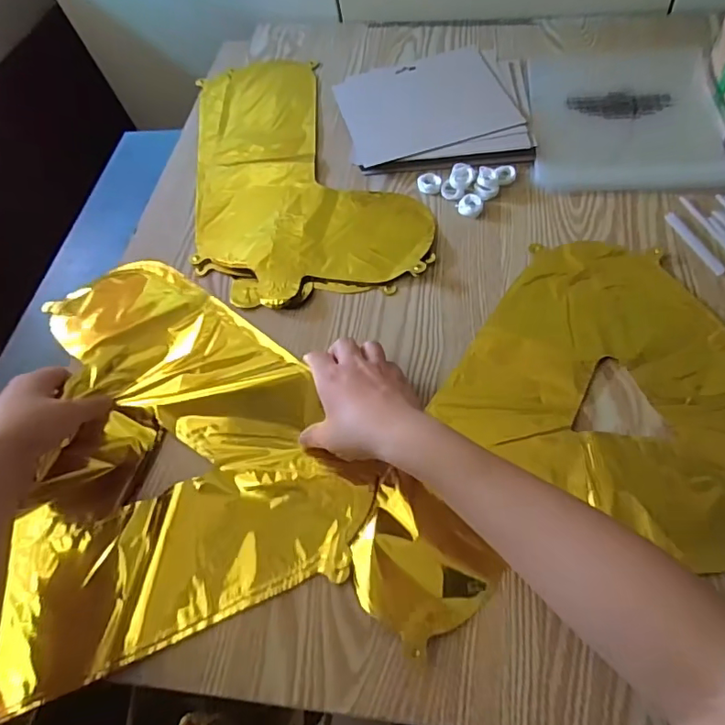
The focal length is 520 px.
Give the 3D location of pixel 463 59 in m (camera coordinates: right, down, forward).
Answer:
(0.130, -0.391, 0.630)

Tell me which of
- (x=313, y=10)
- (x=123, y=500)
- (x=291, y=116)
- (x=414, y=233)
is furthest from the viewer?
(x=313, y=10)

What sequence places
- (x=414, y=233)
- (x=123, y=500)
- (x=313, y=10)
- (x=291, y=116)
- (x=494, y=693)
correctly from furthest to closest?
(x=313, y=10) → (x=291, y=116) → (x=414, y=233) → (x=123, y=500) → (x=494, y=693)

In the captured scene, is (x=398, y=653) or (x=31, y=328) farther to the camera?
(x=31, y=328)

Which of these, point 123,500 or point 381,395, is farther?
point 123,500

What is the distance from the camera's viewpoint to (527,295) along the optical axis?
468 millimetres

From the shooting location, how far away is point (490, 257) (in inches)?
19.63

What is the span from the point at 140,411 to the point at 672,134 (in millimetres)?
609

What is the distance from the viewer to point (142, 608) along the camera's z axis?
1.302ft

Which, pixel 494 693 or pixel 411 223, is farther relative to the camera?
pixel 411 223

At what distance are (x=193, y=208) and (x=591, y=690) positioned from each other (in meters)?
0.564

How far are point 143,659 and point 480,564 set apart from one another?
23.3 cm

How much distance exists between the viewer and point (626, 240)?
483 millimetres

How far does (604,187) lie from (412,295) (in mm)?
241

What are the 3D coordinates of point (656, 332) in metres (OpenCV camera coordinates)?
(0.254, -0.027, 0.433)

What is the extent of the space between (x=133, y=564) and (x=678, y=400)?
435mm

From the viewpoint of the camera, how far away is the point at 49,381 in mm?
449

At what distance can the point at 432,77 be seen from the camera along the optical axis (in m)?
0.621

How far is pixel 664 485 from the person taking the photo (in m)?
0.374

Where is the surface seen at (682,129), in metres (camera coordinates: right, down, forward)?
(0.356, -0.259, 0.536)

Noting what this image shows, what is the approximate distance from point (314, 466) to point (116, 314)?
257mm

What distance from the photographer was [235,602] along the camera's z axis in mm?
387

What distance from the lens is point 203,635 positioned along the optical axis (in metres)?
0.381
